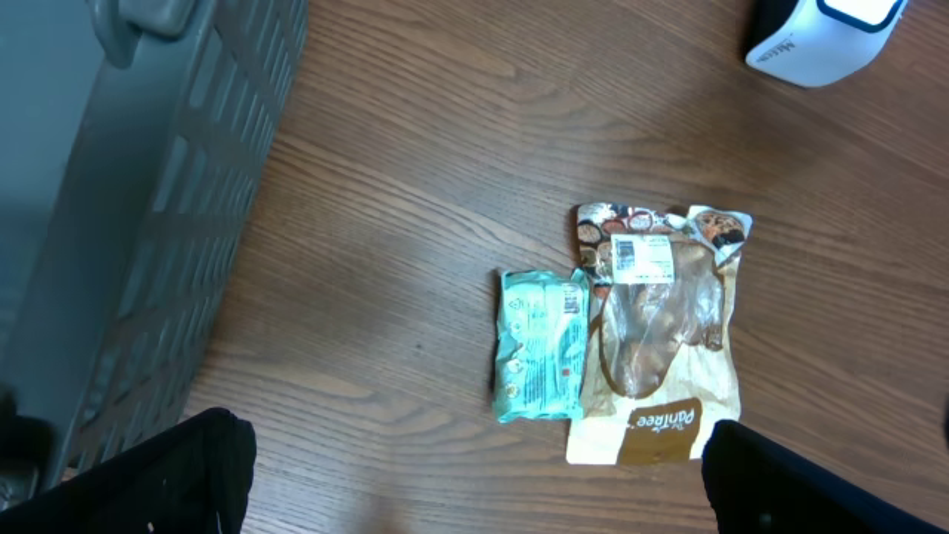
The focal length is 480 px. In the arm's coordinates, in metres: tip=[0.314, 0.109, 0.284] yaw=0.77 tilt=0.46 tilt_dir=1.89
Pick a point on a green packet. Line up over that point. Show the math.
Green packet: pixel (544, 298)
Where the gripper would land: (396, 295)
Offset right in the picture ≈ 0.115 m
Offset up in the picture ≈ -0.001 m
Picture right, in the arm's axes = (cos(yaw), sin(yaw)) = (cos(0.77), sin(0.77)) = (0.718, 0.696)
Picture up, in the arm's axes = (-sin(yaw), cos(yaw)) = (-0.696, 0.718)
Move = offset right × picture right + offset up × picture up = 0.115 × (0.718, 0.696) + (-0.001) × (-0.696, 0.718) = (0.083, 0.079) m
Goal = tip + move = (0.314, 0.109) + (0.083, 0.079) = (0.397, 0.188) m
Length of the move = √(0.083² + 0.079²) = 0.115 m
Lined up already (within 0.02 m)? 0.115 ≥ 0.02, so no
